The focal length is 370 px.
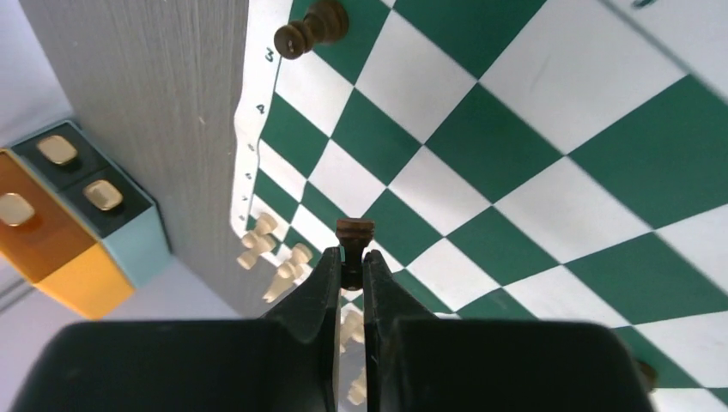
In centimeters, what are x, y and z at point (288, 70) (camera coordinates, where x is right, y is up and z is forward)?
(-3.3, 6.5, 17.1)

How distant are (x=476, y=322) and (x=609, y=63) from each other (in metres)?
0.097

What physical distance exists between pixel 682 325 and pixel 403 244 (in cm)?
12.1

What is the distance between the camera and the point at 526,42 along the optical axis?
10.5 centimetres

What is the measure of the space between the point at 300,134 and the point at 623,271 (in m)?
0.156

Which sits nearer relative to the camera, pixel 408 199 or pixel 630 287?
pixel 630 287

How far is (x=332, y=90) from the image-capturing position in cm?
16.3

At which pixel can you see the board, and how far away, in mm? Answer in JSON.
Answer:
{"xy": [482, 147], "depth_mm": 136}

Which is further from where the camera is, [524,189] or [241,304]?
[241,304]

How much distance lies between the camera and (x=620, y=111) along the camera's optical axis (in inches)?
4.02

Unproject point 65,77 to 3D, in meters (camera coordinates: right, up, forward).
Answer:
(-0.294, 0.133, 0.367)

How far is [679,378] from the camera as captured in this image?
0.499ft

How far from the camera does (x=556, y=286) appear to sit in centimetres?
16.0

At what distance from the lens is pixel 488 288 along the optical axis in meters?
0.189

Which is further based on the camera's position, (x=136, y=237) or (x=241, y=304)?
(x=241, y=304)

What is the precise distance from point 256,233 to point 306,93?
0.142 meters

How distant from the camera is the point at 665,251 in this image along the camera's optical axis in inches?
4.74

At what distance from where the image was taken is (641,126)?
102 mm
